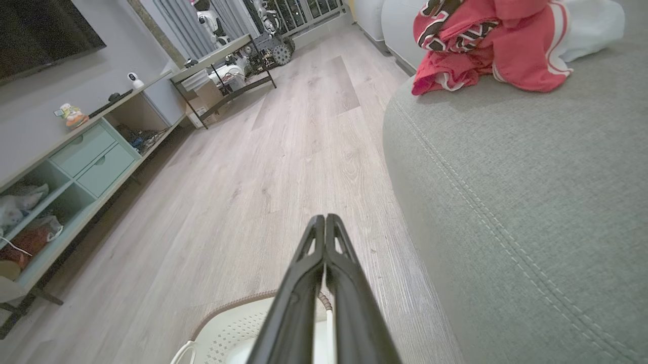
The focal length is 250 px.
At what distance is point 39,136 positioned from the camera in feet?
4.919

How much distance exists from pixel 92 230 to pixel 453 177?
2.118m

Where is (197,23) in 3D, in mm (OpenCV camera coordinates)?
(-1568, -1994, 3111)

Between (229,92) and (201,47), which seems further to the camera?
(201,47)

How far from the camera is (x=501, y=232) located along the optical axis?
21.2cm

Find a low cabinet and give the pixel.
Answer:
(86,151)

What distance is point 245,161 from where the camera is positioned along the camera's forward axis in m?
1.387

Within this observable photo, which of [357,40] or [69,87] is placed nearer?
[69,87]

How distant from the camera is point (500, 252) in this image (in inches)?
8.15

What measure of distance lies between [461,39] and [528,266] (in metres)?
0.266

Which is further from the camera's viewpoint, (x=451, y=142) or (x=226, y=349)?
(x=226, y=349)

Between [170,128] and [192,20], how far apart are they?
189.1 centimetres

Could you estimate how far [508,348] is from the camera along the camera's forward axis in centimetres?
19.3

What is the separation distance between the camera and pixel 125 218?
150.8 centimetres

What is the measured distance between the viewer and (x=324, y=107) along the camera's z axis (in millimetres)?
1507

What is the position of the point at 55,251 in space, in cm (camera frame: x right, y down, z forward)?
(-124.6, 31.9, 113.5)

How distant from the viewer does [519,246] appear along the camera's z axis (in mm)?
197

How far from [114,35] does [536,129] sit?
10.806ft
